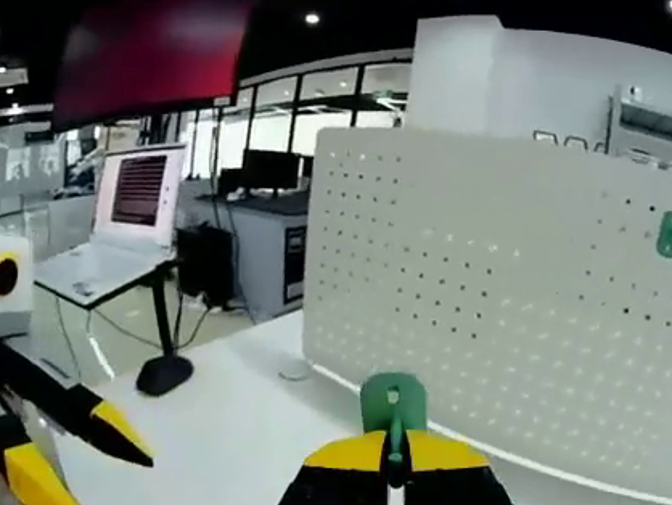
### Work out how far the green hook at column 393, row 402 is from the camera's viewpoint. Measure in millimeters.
122 mm

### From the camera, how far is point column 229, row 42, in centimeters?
50.3 cm

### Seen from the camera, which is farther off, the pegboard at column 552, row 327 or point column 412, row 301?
Point column 412, row 301

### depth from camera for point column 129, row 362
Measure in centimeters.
171.5 cm

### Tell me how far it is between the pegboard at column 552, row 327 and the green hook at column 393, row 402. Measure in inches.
10.2 in

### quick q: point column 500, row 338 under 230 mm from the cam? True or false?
False

